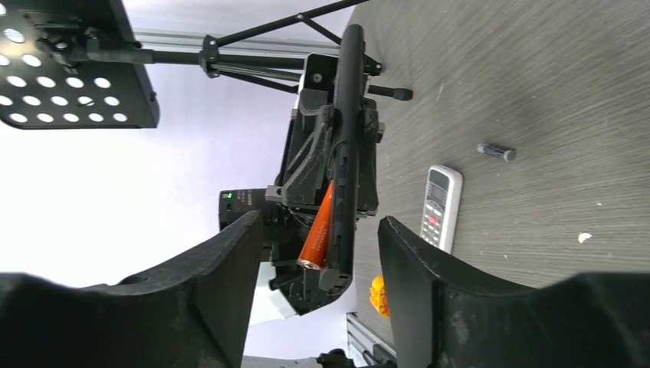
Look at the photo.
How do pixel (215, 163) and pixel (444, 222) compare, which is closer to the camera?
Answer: pixel (444, 222)
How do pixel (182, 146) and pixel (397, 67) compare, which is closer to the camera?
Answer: pixel (397, 67)
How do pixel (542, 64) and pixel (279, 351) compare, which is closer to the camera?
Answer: pixel (542, 64)
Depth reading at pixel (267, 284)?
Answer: 337 mm
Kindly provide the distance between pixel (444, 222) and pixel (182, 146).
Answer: 680 mm
